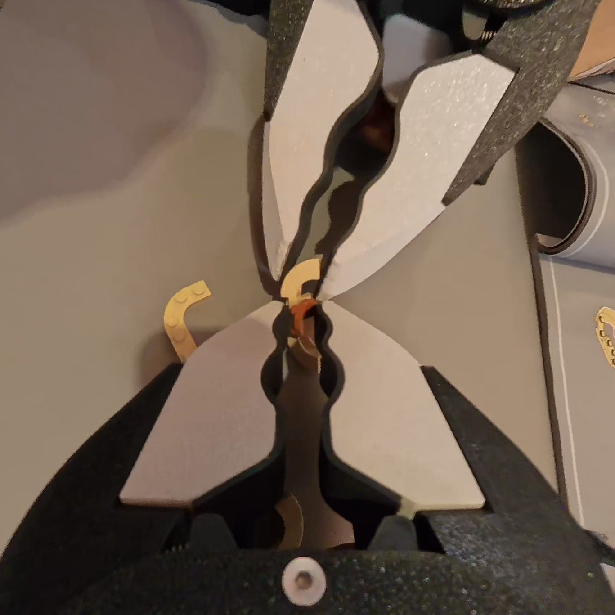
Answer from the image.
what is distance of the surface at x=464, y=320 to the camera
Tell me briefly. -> The surface at x=464, y=320 is at a depth of 18.3 cm.
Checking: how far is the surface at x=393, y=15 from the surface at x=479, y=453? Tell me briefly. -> The surface at x=393, y=15 and the surface at x=479, y=453 are 14.0 cm apart.
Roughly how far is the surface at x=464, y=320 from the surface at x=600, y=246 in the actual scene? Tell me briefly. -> Taking depth into account, the surface at x=464, y=320 and the surface at x=600, y=246 are 7.5 cm apart.
